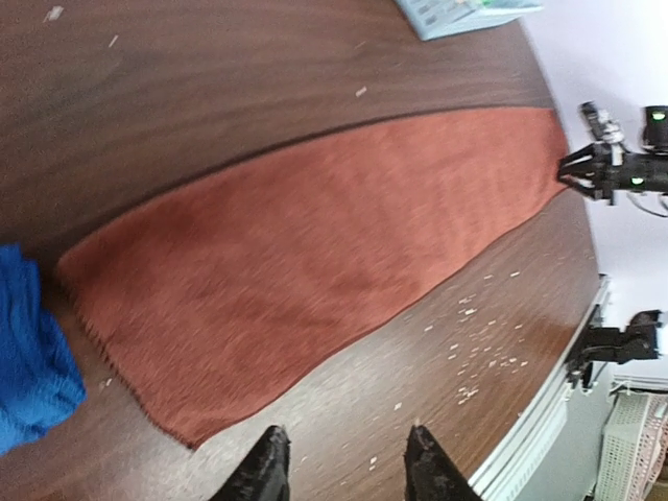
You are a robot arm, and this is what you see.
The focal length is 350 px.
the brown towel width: 149 millimeters
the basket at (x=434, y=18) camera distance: 302 millimeters
